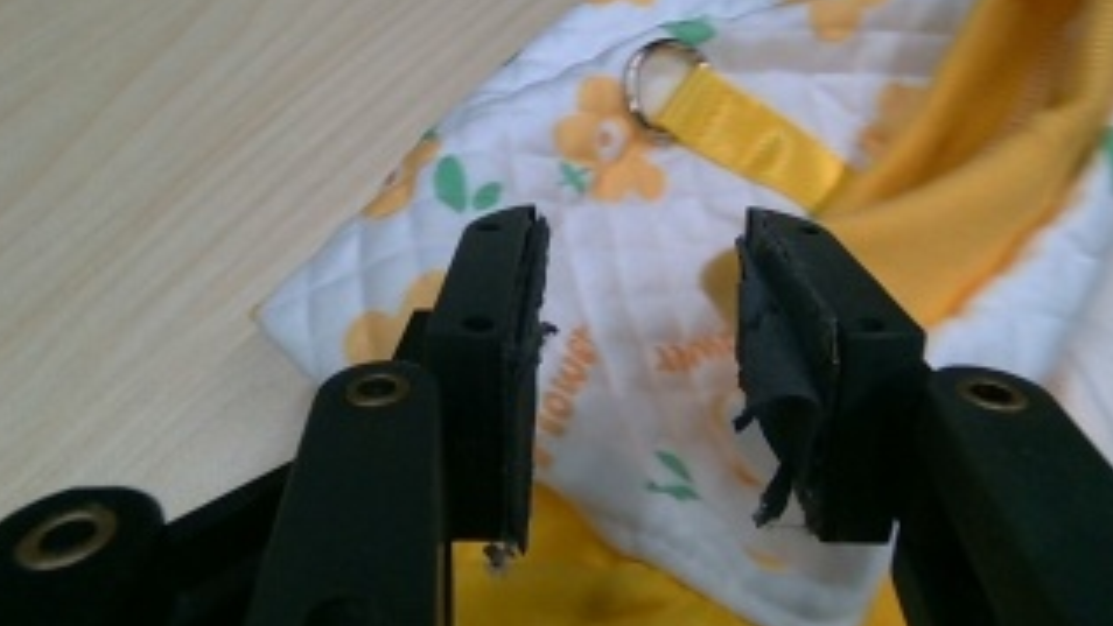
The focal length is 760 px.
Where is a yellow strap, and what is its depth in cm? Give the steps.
Position in the image: (715, 117)
Opposite edges: (677, 94), (827, 191)
Size in the image = √((827 - 677)² + (191 - 94)²) = 179 px
Real size ≈ 4.1 cm
Distance from the camera = focal length · real size / size in the image = 760 · 4.1 / 179 = 17.4 cm
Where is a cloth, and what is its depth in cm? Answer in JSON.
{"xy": [820, 22], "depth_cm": 18.2}
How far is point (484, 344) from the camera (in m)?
0.076
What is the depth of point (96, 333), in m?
0.172
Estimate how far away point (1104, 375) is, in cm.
17.4
